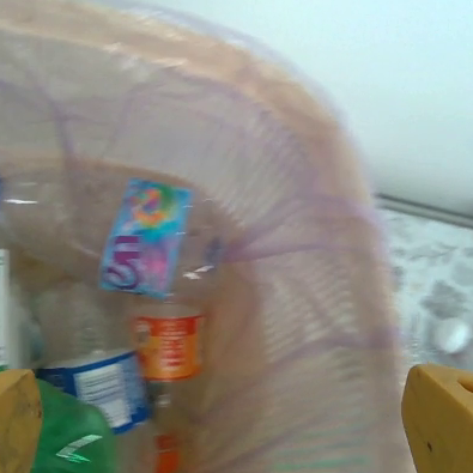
(1) Nudging the green plastic bottle near 74,470 so it sits nearer the image's vertical centre line means moving it which way, right or left?
Solution: right
(2) Suppose wrapping paper unrolled sideways across the frame reached the green plastic bottle near 74,470 first and the orange-label bottle near 167,340 second. Which edge, left or right, did it start at?
Solution: left
(3) With depth measured from the camera, does `depth(the green plastic bottle near 74,470) < depth(the orange-label bottle near 167,340)` hold?
Solution: yes
